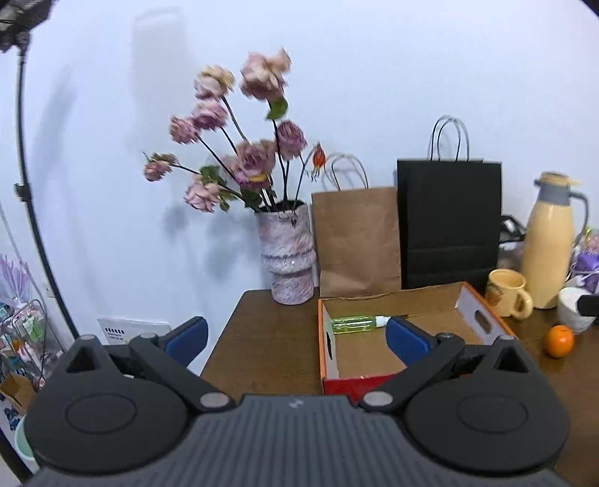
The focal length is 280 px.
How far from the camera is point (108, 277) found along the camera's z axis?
0.898m

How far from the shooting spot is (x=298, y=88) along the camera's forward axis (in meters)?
0.607

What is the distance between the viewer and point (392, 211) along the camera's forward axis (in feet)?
2.055

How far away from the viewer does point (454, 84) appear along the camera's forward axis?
1.782ft

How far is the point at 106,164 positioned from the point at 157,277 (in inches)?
16.79

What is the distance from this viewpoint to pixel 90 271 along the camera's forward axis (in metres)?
0.903

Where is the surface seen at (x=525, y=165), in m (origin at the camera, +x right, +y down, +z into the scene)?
(0.659, -0.244, 0.580)

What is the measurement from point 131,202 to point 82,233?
326 millimetres

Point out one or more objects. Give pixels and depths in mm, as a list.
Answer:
- green spray bottle (354, 324): 546 mm
- open cardboard box (487, 313): 436 mm
- brown paper bag (356, 244): 660 mm
- black bag (449, 225): 570 mm

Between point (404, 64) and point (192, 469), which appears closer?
point (192, 469)

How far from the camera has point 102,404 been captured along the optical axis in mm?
46

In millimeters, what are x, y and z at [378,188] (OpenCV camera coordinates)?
(187, -143, 621)

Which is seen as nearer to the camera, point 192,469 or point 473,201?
point 192,469

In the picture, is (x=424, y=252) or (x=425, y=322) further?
(x=424, y=252)

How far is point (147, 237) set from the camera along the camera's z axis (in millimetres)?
810

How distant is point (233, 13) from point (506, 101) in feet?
2.582

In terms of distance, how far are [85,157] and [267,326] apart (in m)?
0.848

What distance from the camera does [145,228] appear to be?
0.800 metres
